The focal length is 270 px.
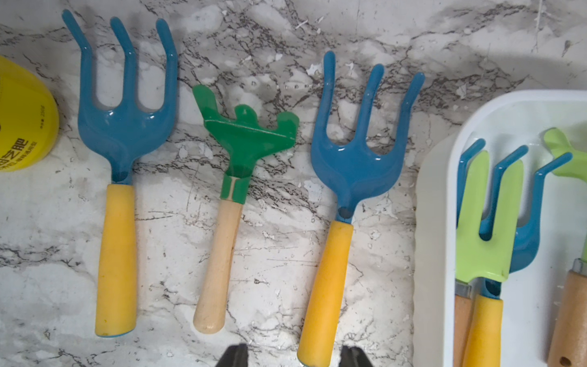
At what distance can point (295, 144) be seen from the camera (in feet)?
0.725

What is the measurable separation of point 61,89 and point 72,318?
0.167 meters

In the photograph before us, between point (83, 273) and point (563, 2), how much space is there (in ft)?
1.449

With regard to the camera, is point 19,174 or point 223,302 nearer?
point 223,302

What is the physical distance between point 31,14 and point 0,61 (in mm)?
68

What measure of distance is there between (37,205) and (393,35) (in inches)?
12.13

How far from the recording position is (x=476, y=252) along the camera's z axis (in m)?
0.199

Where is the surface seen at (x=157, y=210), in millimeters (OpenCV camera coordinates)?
(-107, 21, 213)

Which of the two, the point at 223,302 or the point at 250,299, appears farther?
the point at 250,299

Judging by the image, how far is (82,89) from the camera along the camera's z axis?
211mm

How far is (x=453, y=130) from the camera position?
9.00 inches

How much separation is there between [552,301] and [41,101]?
0.421m

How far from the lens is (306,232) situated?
217mm

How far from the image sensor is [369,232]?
0.220 m

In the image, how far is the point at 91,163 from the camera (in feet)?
0.699

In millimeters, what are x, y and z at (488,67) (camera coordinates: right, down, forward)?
(161, -89, 233)

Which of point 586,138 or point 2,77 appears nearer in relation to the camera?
point 2,77

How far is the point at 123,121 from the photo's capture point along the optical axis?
0.685ft

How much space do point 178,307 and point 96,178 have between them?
11.4cm

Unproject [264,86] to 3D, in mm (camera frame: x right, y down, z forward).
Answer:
(-23, -71, 223)

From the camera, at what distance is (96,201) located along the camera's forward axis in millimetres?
211
